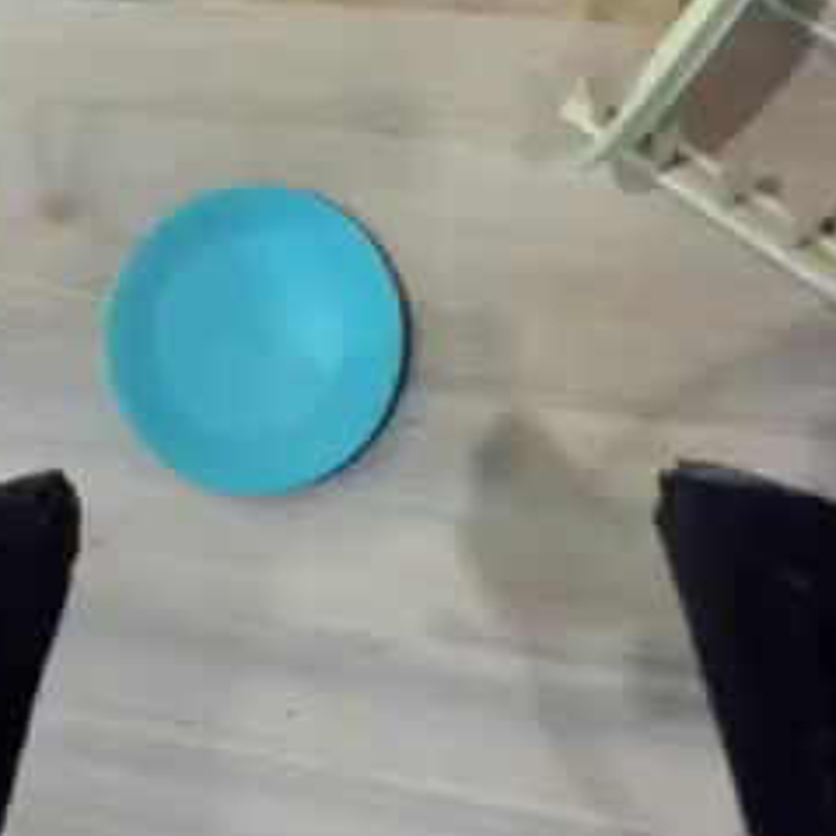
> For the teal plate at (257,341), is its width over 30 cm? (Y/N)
N.
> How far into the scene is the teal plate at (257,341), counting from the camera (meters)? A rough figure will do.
Depth: 0.48 m.
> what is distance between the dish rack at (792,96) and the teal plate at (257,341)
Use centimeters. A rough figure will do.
They're about 21 cm apart.
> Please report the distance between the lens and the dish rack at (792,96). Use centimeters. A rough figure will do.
Its depth is about 43 cm.
